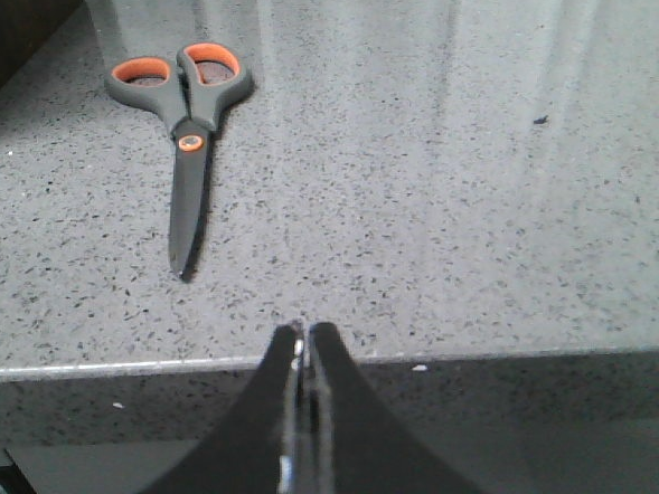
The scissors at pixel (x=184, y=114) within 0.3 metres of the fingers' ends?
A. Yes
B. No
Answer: A
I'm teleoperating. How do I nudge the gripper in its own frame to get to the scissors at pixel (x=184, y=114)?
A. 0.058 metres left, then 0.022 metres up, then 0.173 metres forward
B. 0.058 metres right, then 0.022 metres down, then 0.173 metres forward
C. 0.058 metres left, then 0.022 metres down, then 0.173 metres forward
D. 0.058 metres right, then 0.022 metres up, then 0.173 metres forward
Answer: A
